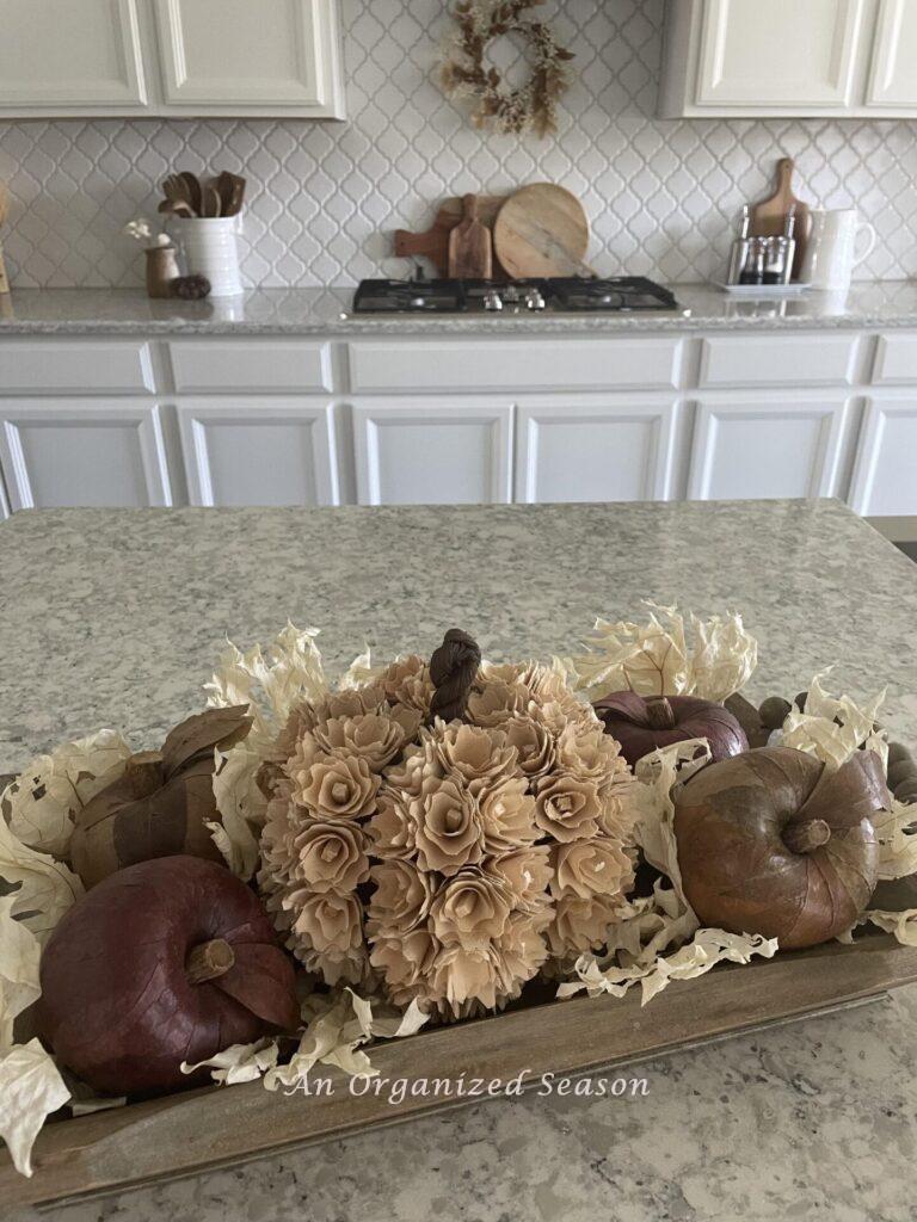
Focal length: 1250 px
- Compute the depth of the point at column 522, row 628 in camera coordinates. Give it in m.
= 1.84
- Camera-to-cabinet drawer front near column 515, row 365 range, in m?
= 3.22
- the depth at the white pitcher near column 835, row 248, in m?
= 3.52
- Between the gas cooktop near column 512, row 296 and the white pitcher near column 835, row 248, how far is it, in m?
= 0.93
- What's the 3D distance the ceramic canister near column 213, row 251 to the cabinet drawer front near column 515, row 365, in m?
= 0.94
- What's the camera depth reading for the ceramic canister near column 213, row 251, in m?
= 3.47
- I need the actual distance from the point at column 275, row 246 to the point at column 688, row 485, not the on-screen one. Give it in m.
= 1.38
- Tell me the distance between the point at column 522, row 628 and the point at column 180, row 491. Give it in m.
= 1.79
